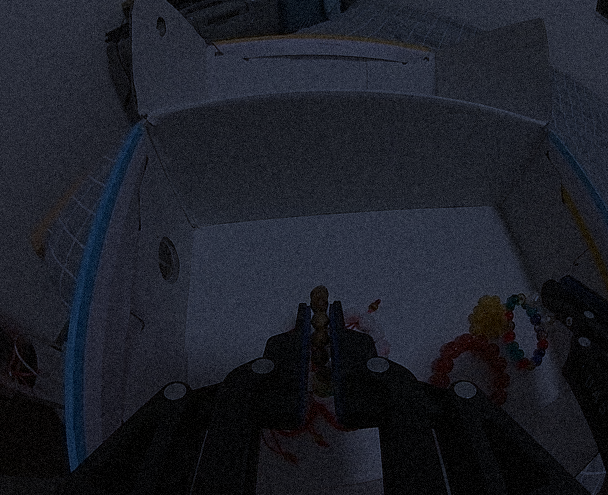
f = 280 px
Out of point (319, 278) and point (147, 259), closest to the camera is point (147, 259).
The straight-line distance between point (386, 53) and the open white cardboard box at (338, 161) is 0.273 m.
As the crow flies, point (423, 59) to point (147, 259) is 0.447 m.
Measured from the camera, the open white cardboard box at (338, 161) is 0.202 m away.
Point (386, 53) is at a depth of 0.331 m.
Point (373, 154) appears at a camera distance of 0.199 m.
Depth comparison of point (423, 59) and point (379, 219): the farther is point (423, 59).
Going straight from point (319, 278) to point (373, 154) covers 0.105 m.
